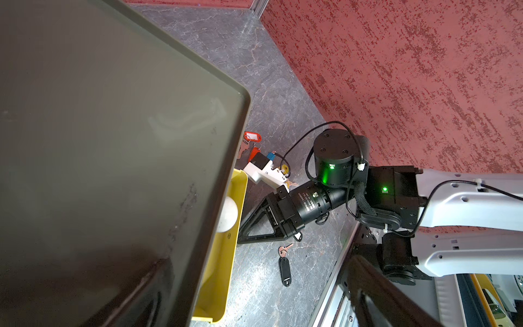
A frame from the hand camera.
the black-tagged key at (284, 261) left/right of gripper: right
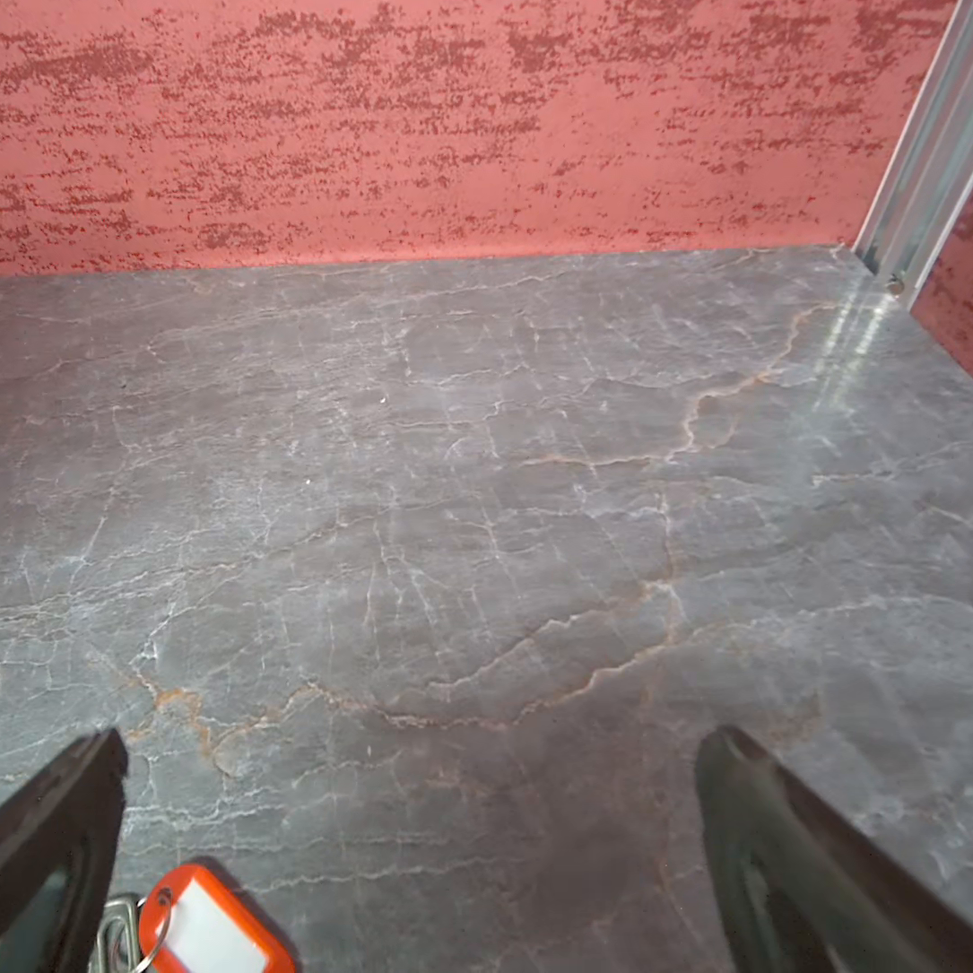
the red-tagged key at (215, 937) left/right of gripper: left
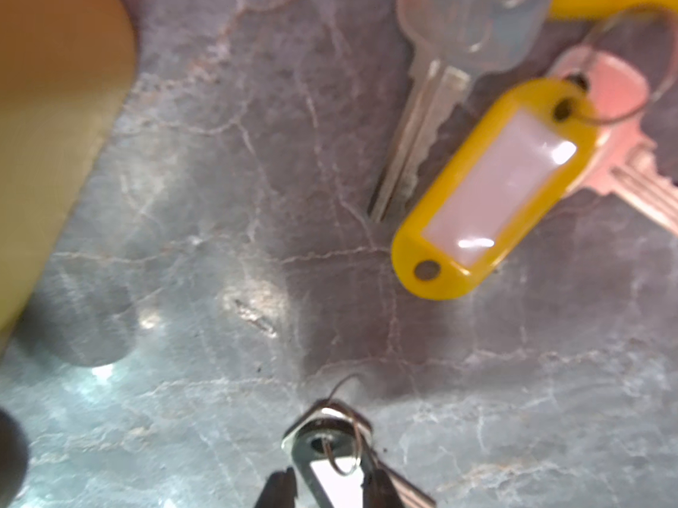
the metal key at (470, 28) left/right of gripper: right
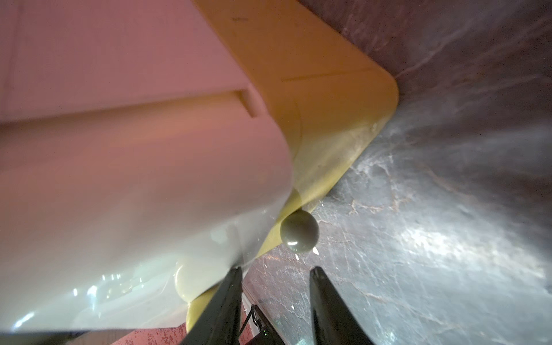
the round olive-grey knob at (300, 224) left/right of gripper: right
